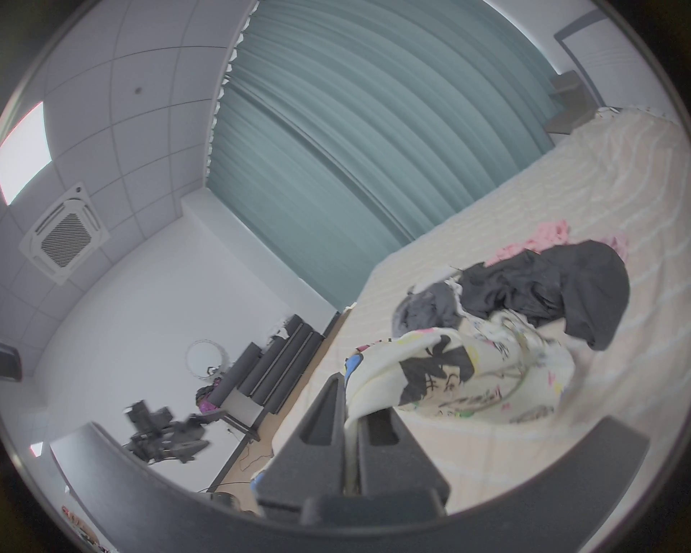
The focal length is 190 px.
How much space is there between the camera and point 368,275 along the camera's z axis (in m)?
2.052

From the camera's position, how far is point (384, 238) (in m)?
1.659

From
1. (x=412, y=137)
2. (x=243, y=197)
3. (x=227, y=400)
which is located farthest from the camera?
(x=243, y=197)

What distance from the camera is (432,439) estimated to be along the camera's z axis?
0.288 metres

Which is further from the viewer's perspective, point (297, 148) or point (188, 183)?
point (188, 183)

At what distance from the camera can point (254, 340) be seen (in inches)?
90.67

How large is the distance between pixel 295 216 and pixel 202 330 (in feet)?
6.125

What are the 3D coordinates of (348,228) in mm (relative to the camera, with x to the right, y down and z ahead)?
(31, -466, 1774)

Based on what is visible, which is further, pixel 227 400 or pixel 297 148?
pixel 227 400

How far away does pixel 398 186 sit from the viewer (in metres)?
1.312

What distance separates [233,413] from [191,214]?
275.7cm

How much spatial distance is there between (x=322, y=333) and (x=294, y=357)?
511mm

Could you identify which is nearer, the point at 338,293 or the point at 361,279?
the point at 361,279

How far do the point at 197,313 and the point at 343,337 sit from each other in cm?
216.7

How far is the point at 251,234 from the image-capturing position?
8.178ft

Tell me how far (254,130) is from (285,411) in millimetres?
3035

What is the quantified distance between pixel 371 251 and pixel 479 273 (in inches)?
56.02

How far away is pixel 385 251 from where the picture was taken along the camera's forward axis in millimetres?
1750

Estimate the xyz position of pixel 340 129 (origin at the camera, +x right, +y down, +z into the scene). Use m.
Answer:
(-0.036, -1.126, 1.200)

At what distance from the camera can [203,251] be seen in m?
2.314

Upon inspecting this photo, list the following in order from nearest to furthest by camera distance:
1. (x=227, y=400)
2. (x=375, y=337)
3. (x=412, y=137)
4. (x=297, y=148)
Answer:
(x=375, y=337), (x=412, y=137), (x=297, y=148), (x=227, y=400)

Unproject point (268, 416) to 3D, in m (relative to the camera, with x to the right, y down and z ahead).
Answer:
(-0.976, 1.783, 1.931)

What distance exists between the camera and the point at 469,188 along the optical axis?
107.8cm
